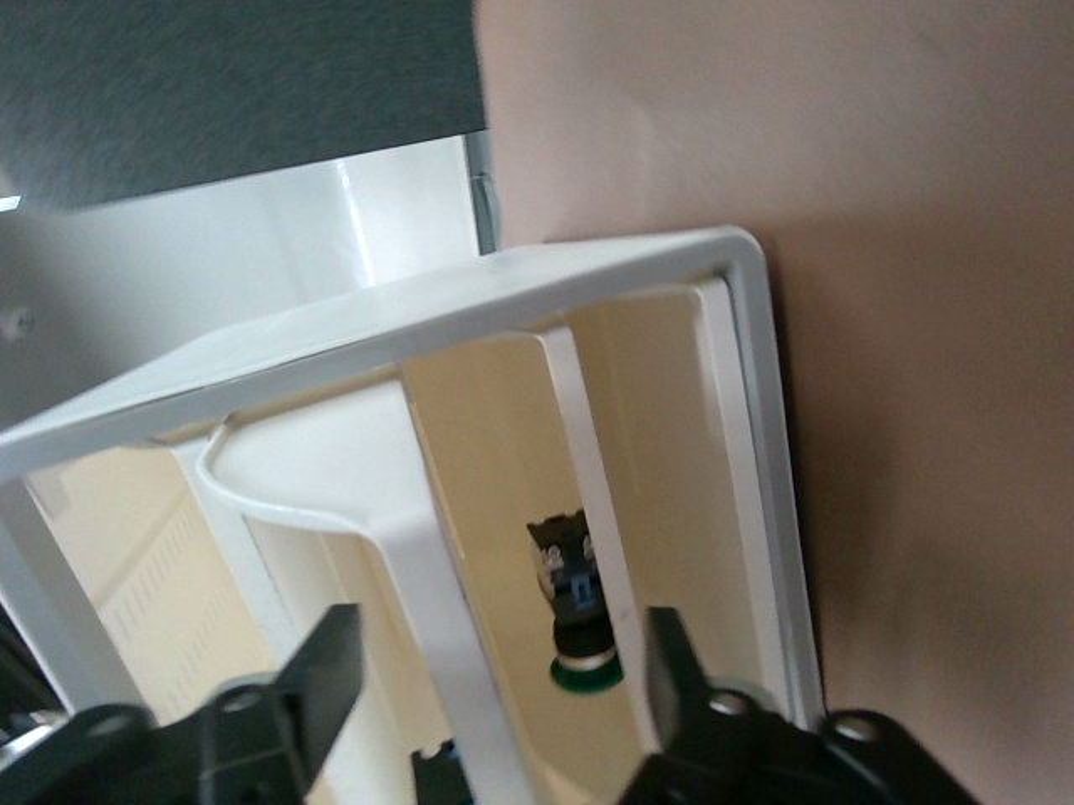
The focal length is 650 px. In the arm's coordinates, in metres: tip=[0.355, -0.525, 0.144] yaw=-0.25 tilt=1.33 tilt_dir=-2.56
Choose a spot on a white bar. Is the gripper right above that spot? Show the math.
White bar: at (438, 569)
Going straight down, the gripper lands at: (968, 475)
Gap right in the image ≈ -0.027 m
Gap up in the image ≈ 0.002 m
Image right, in the arm's axes = (cos(yaw), sin(yaw)) = (cos(-0.25), sin(-0.25)) = (0.969, -0.247)
Image up, in the arm's axes = (-sin(yaw), cos(yaw)) = (0.247, 0.969)
Move = gap right × image right + gap up × image up = -0.027 × (0.969, -0.247) + 0.002 × (0.247, 0.969) = (-0.026, 0.009) m
Target = tip + move = (0.355, -0.525) + (-0.026, 0.009) = (0.329, -0.516) m
Length of the move = √((-0.026)² + 0.009²) = 0.028 m
Lined up (within 0.02 m)? 0.028 ≥ 0.02, so no
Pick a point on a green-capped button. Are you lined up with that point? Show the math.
Green-capped button: at (581, 631)
Going straight down, the gripper lands at: (968, 475)
Gap right in the image ≈ -0.040 m
Gap up in the image ≈ -0.127 m
Image right, in the arm's axes = (cos(yaw), sin(yaw)) = (cos(-0.25), sin(-0.25)) = (0.969, -0.247)
Image up, in the arm's axes = (-sin(yaw), cos(yaw)) = (0.247, 0.969)
Move = gap right × image right + gap up × image up = -0.040 × (0.969, -0.247) + (-0.127) × (0.247, 0.969) = (-0.070, -0.113) m
Target = tip + move = (0.355, -0.525) + (-0.070, -0.113) = (0.285, -0.638) m
Length of the move = √((-0.070)² + (-0.113)²) = 0.133 m
Lined up (within 0.02 m)? 0.133 ≥ 0.02, so no
